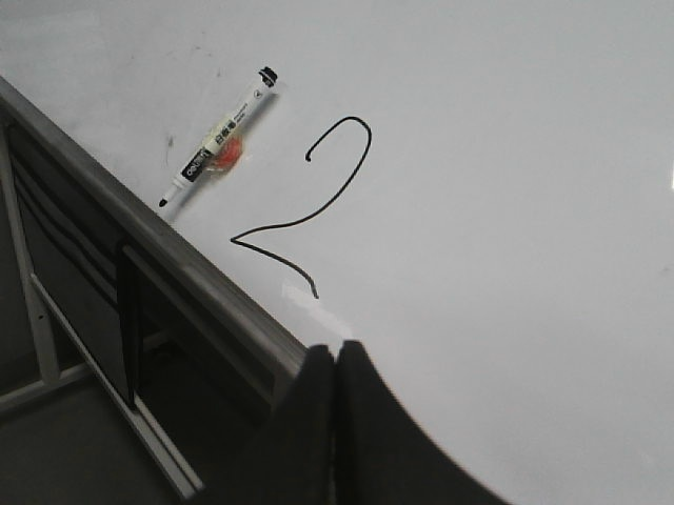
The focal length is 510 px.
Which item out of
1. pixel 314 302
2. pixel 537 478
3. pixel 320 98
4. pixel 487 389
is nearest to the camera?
pixel 537 478

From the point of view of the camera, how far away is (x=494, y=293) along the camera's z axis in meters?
0.283

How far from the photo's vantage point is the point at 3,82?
0.660 m

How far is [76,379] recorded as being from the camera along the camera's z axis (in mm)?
1281

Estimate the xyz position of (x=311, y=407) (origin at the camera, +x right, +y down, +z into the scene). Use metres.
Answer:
(-0.005, 0.027, 0.084)

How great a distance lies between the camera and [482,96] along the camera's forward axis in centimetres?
33.3

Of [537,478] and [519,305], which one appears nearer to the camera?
[537,478]

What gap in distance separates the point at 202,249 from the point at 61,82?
1.141 feet

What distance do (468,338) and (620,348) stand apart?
72mm

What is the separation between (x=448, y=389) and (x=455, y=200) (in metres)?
0.112

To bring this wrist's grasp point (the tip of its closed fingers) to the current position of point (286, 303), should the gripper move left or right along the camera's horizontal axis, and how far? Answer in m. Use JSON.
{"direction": "left", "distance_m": 0.037}

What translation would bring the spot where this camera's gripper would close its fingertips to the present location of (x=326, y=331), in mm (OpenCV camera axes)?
(-10, 24, 203)

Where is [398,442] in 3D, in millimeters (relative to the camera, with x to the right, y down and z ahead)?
(8, 29, 75)

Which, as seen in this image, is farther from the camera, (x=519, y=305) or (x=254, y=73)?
(x=254, y=73)

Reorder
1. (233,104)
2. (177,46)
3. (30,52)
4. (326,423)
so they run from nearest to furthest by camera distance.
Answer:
(326,423), (233,104), (177,46), (30,52)

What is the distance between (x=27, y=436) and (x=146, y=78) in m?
1.034

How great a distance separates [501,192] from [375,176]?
8.5 centimetres

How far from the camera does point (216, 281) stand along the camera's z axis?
37.2 centimetres

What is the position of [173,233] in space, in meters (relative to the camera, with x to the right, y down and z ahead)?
(-0.135, -0.007, 0.417)

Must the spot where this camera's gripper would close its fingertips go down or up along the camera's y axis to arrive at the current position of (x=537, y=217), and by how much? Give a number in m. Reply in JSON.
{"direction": "up", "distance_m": 0.045}

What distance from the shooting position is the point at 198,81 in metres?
0.477

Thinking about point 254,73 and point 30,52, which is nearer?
point 254,73

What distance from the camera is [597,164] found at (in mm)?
285

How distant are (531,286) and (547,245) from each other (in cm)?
2.4

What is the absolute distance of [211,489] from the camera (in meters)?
0.063

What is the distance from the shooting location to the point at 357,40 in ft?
1.320

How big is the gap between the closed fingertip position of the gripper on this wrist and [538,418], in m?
0.173
